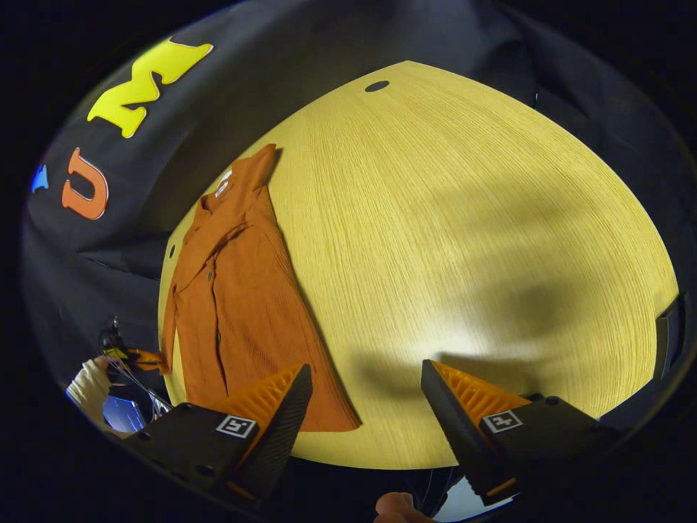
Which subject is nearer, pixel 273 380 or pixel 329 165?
pixel 273 380

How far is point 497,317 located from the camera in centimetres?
13.4

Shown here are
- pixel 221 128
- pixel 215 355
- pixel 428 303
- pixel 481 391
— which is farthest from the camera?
pixel 221 128

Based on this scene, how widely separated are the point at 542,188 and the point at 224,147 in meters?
0.713

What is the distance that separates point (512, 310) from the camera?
0.129 meters

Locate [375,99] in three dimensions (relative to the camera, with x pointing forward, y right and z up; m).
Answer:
(0.319, 0.041, 0.328)

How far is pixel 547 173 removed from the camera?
0.136 metres

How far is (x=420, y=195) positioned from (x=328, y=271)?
0.402ft

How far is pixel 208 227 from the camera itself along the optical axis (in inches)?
17.65

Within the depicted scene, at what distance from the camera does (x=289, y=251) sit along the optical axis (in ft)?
0.912

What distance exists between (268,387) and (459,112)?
14.06 inches

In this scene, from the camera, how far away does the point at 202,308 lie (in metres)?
0.352

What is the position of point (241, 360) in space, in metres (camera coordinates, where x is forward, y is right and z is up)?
(0.249, -0.138, -0.140)

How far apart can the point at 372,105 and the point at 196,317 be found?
53.5 centimetres

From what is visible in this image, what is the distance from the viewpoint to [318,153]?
331 millimetres

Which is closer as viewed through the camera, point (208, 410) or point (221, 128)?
point (208, 410)

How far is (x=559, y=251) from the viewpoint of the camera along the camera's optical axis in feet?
0.389

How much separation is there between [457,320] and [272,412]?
0.136 meters

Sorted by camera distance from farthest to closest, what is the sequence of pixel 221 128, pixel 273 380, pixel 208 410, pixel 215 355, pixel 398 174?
pixel 221 128 > pixel 215 355 > pixel 398 174 > pixel 273 380 > pixel 208 410

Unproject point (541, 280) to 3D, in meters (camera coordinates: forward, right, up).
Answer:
(0.122, 0.135, -0.015)

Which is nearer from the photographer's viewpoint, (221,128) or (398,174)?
(398,174)

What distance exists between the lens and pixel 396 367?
0.161 meters
